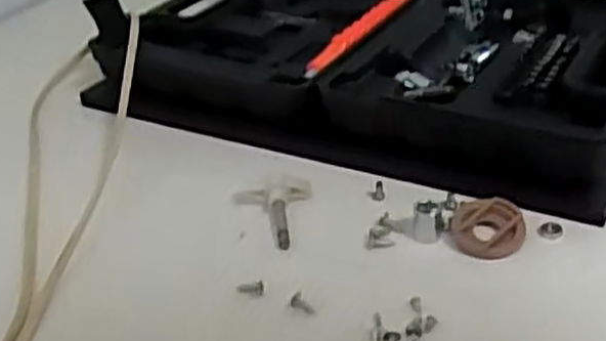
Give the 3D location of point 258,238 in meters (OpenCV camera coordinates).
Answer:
(-0.022, 0.033, 0.390)

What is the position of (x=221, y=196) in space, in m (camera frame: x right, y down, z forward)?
(-0.044, 0.014, 0.433)

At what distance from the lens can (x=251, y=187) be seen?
413mm

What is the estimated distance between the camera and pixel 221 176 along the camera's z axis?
0.448 metres

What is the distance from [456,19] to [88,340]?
1.080 ft

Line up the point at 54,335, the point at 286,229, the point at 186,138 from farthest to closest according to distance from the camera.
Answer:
the point at 186,138 → the point at 286,229 → the point at 54,335

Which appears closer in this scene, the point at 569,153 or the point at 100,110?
the point at 569,153

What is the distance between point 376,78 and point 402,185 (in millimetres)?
71

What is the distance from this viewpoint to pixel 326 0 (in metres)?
0.591

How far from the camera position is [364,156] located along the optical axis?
428 millimetres

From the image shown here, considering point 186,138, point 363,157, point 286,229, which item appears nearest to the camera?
point 286,229

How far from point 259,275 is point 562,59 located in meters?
0.218

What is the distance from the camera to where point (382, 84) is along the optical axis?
445 millimetres

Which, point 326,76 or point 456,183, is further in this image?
point 326,76

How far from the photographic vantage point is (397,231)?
38.1cm

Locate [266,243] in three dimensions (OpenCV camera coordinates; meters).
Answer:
(-0.017, 0.036, 0.386)

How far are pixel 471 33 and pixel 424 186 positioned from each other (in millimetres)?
170

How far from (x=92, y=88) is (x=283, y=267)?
0.225 meters

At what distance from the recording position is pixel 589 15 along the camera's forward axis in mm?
540

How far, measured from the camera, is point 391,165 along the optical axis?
1.374 ft

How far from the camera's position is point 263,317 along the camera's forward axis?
0.340 m

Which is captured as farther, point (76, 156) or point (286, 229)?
point (76, 156)

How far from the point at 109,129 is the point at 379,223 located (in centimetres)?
20.2
